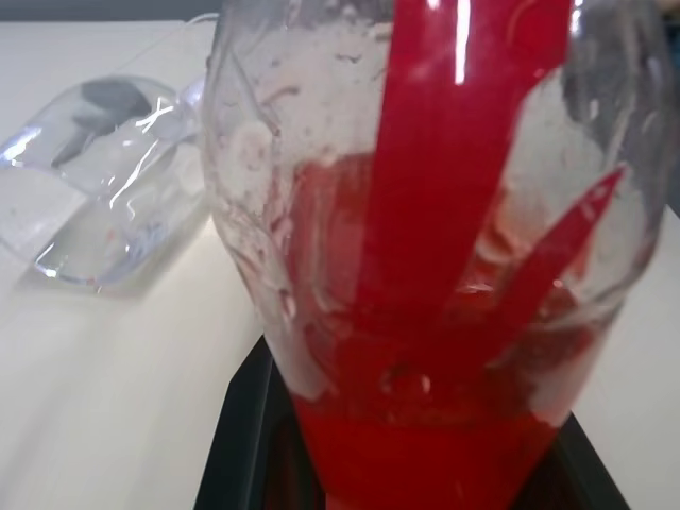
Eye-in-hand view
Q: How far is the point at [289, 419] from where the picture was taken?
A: Looks like 0.063m.
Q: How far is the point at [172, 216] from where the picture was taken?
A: Looks like 0.191m.
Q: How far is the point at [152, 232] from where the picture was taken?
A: Looks like 0.188m.
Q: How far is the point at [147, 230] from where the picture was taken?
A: Looks like 0.188m.
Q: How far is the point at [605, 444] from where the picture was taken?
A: Looks like 0.117m.
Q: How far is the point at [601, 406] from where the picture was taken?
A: Looks like 0.124m.
